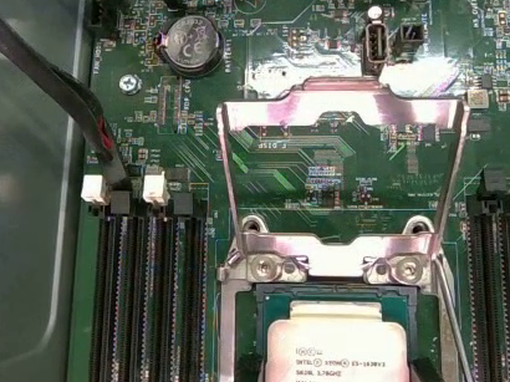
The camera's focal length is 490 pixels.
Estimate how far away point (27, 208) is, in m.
0.15
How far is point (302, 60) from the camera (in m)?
0.18
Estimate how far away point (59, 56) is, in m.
0.17
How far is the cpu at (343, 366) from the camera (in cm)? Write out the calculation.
Physical span ≈ 4.3 cm
Edge pixels: (264, 366), (408, 366)
Span in pixels = 408 - 264 = 144 px
Distance from the camera = focal length × physical span / span in pixels = 490 × 4.3 / 144 = 14.6 cm
